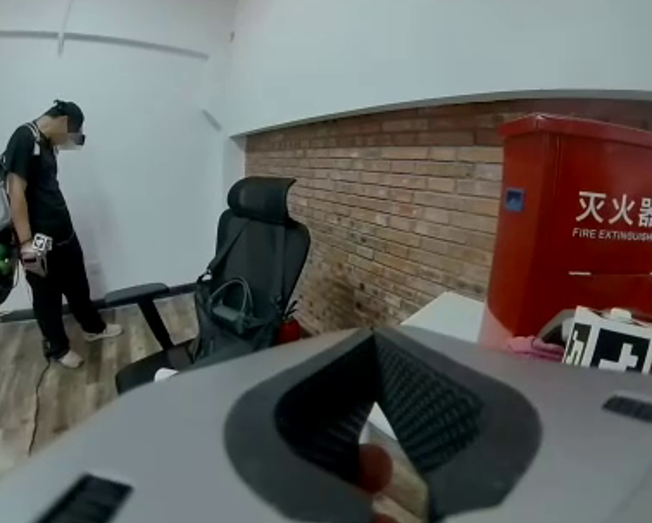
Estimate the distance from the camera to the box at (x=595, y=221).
0.25m

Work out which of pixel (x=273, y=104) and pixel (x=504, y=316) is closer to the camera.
pixel (x=504, y=316)

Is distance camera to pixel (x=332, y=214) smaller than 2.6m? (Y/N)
Y

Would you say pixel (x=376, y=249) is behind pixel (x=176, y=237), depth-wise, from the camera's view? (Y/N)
N

